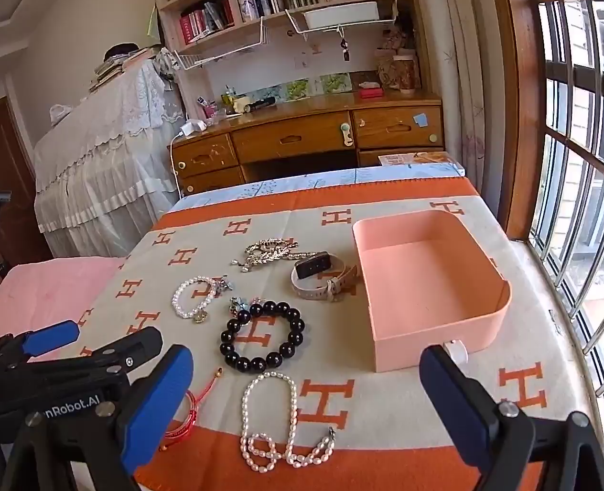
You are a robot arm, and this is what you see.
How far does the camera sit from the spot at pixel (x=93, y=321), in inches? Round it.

15 inches

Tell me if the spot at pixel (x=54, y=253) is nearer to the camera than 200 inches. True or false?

true

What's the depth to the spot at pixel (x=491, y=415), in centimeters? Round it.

6 centimeters

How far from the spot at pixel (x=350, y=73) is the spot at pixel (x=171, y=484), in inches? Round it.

65 inches

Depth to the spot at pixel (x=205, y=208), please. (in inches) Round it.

24 inches

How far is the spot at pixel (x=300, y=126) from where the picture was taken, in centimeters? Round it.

106 centimeters

